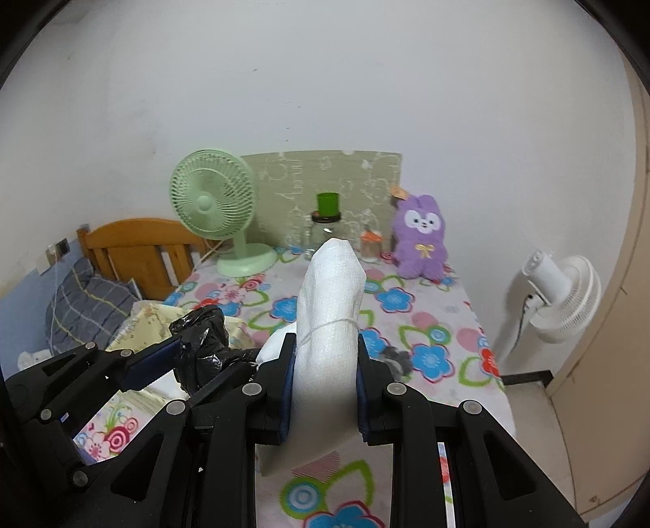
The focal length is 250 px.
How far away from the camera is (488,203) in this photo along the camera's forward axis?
579 millimetres

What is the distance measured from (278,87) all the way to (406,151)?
1.239 feet

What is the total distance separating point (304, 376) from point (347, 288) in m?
0.04

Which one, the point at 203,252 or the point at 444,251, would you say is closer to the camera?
the point at 444,251

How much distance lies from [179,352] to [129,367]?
3.5 centimetres

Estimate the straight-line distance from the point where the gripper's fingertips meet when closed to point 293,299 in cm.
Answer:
40.1

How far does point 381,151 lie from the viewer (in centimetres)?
57.2

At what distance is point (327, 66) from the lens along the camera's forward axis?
464mm

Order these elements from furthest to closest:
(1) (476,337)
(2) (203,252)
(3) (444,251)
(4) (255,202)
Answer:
(2) (203,252) → (3) (444,251) → (4) (255,202) → (1) (476,337)

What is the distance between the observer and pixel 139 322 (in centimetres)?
32.3

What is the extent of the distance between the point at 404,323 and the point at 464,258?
1.279ft

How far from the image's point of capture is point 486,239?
2.077ft

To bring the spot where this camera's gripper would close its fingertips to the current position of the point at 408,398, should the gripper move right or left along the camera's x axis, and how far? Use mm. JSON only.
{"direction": "right", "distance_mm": 27}

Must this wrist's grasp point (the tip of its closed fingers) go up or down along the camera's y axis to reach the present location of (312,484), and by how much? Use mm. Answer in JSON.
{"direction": "down", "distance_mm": 197}

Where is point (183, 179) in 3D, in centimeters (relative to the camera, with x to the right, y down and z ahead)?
(-30.2, -21.4, 44.9)

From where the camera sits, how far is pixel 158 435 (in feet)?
0.17

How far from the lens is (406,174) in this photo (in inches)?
23.33

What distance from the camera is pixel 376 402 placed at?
7.3 centimetres

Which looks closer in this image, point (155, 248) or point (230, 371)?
point (230, 371)

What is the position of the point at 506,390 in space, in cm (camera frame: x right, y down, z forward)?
(96.6, 59.0, 95.6)

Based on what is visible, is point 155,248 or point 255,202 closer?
point 255,202

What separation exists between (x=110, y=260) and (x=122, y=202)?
0.34 m

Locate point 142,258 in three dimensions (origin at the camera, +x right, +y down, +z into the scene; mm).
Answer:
(-744, -82, 839)

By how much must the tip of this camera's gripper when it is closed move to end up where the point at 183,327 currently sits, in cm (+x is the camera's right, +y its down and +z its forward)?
(-9.6, -0.3, 2.0)

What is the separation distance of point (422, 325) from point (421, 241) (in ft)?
0.69

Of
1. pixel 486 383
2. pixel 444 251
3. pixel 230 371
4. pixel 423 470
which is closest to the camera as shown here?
pixel 423 470

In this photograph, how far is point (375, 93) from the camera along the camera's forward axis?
490 millimetres
